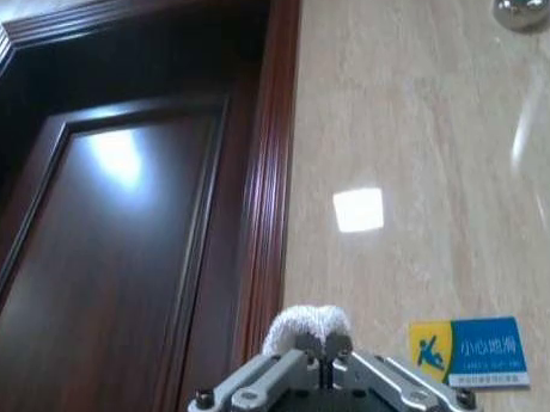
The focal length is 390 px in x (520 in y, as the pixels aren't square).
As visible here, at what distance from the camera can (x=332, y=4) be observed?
2.597 ft

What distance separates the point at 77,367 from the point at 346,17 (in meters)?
0.687

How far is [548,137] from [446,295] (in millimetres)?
246

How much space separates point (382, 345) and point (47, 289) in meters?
0.648

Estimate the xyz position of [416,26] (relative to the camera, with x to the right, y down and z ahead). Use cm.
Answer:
(26.3, -24.9, 69.7)

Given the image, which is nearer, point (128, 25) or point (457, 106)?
point (457, 106)

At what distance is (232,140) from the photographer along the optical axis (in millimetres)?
829

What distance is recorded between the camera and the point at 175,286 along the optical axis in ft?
2.255

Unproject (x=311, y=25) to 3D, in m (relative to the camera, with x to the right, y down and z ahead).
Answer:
(0.075, -0.273, 0.775)

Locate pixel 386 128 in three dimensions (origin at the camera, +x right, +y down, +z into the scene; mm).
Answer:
(179, -93, 602)

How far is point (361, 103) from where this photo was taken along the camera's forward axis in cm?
64.0

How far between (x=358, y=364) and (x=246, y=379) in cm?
5.0

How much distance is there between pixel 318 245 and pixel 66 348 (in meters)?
0.473

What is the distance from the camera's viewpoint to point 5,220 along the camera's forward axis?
0.889 metres

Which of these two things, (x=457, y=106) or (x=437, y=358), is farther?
(x=457, y=106)

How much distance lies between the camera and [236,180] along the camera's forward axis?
2.520 ft

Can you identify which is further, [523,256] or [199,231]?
[199,231]

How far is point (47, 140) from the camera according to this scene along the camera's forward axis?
997 mm

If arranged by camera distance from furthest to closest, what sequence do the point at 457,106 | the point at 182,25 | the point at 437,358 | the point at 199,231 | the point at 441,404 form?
the point at 182,25 → the point at 199,231 → the point at 457,106 → the point at 437,358 → the point at 441,404

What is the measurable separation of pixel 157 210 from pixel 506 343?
63.2cm

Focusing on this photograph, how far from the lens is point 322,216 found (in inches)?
21.83

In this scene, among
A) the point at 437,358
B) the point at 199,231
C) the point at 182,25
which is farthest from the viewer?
the point at 182,25

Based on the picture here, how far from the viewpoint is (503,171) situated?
1.680 ft
